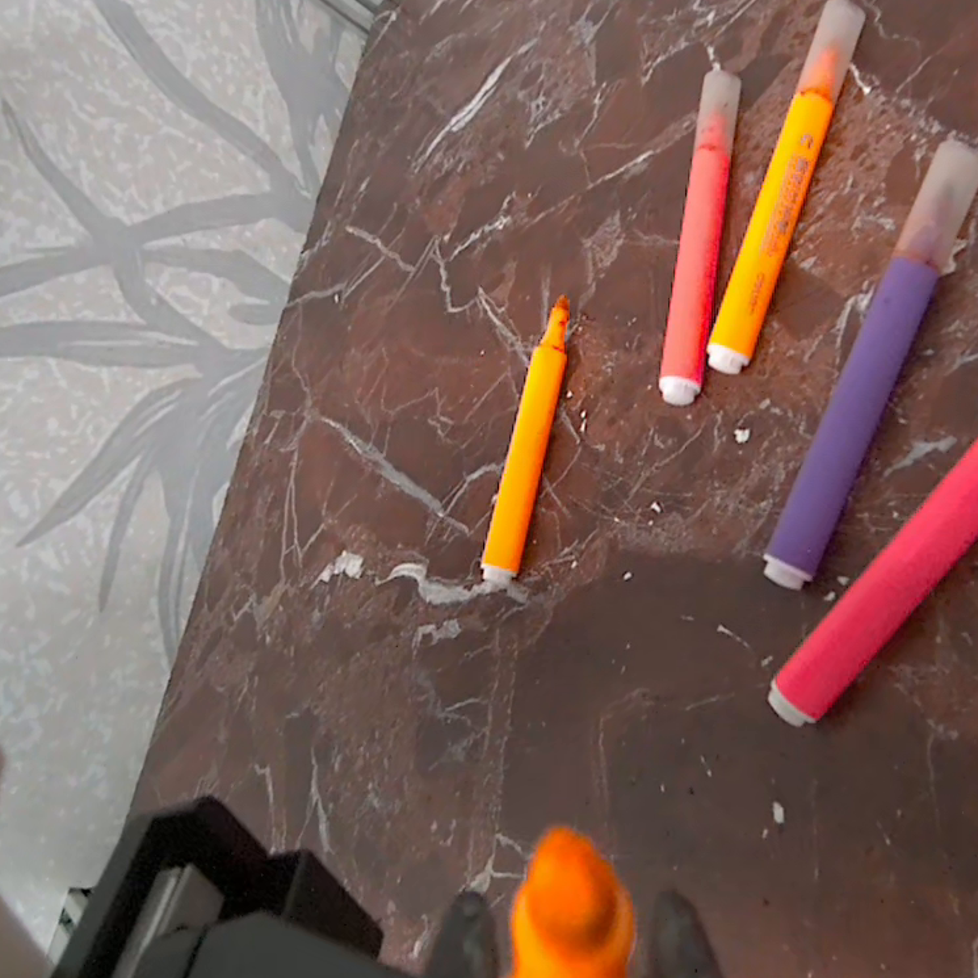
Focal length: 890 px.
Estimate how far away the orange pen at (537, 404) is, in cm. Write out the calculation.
Physical span: about 12.3 cm
Opposite edges: (495, 586), (563, 297)
Apparent span = sqrt((563 - 495)^2 + (586 - 297)^2) = 297 px
Depth = focal length * physical span / apparent span = 890 * 12.3 / 297 = 36.9 cm
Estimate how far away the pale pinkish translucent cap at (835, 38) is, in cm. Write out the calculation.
Physical span: about 3.4 cm
Opposite edges: (817, 92), (848, 2)
Apparent span = sqrt((848 - 817)^2 + (92 - 2)^2) = 95 px
Depth = focal length * physical span / apparent span = 890 * 3.4 / 95 = 31.9 cm
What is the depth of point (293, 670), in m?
0.494
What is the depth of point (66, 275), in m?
0.667
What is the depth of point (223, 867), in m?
0.137
